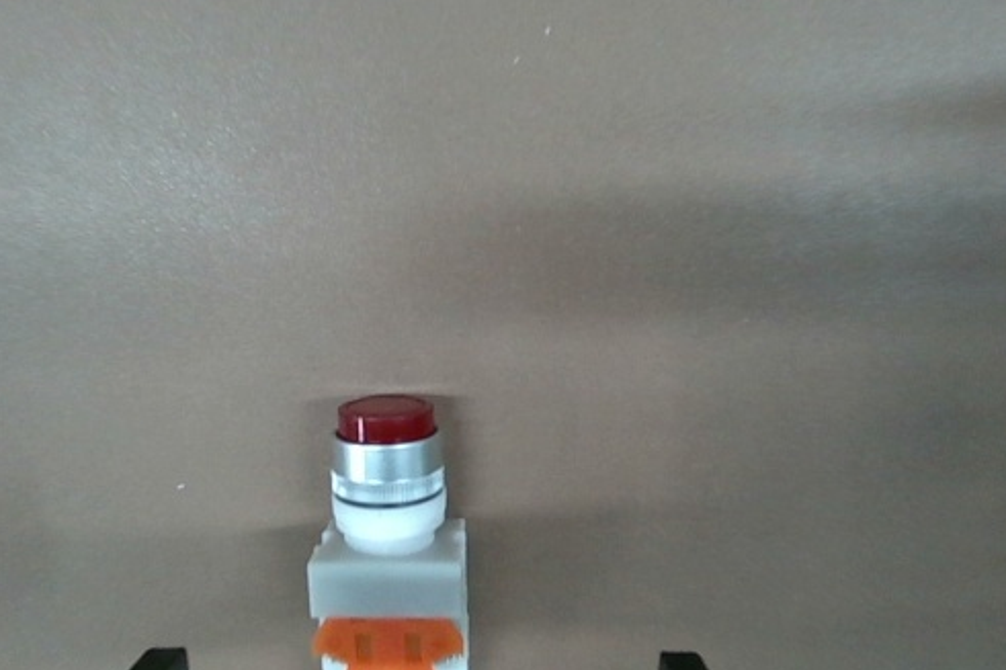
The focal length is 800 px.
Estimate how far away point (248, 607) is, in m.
0.220
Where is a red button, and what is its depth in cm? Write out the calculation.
Position in the image: (382, 419)
Edges: (339, 420), (433, 420)
Size in pixels = 433 − 339 = 94 px
True size ≈ 2.2 cm
Distance from the camera = focal length × true size / size in pixels = 800 × 2.2 / 94 = 18.7 cm
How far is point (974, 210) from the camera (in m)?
0.198
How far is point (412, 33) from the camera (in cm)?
18.8
